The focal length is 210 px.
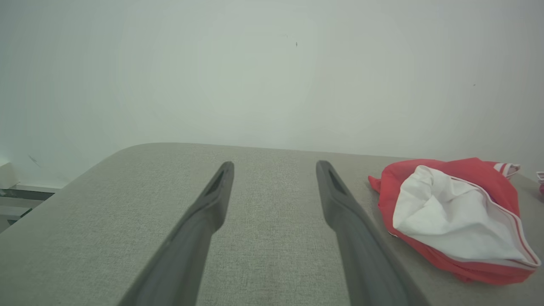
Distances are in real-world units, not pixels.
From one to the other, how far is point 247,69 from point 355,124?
36.9cm

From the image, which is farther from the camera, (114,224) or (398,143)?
(398,143)

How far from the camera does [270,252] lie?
233 millimetres

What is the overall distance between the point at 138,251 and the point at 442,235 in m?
0.33

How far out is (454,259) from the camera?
20.5 centimetres

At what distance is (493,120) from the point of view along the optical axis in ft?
2.14

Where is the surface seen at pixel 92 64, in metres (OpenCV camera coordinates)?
(-0.508, -0.276, 0.550)

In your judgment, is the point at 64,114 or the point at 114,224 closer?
the point at 114,224

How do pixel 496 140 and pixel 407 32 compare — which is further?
pixel 496 140

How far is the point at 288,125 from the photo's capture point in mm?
643

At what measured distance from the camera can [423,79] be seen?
23.41 inches

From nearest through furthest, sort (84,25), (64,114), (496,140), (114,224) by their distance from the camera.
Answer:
(114,224), (84,25), (64,114), (496,140)

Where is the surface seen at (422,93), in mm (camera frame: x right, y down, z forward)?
(457, -212, 612)

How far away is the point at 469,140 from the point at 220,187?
3.026 feet

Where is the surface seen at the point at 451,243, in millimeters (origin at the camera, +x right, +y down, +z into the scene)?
(182, 83, 201)

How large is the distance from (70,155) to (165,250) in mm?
885

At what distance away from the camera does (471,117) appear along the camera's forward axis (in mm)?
646

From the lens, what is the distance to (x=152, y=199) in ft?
0.97

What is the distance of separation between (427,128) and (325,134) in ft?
1.12

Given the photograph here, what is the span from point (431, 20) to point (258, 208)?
68.1 centimetres

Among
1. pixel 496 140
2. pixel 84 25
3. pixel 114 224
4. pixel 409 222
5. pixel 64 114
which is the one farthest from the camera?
pixel 496 140

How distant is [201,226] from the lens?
0.07 meters

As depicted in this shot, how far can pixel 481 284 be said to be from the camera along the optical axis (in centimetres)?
21.6
